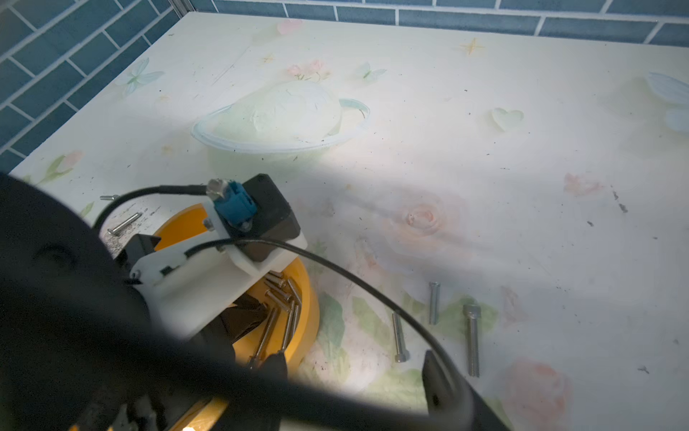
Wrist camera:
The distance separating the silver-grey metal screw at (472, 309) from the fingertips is 5.7 inches.
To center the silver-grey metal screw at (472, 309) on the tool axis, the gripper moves 4.0 inches right and 2.3 inches down.
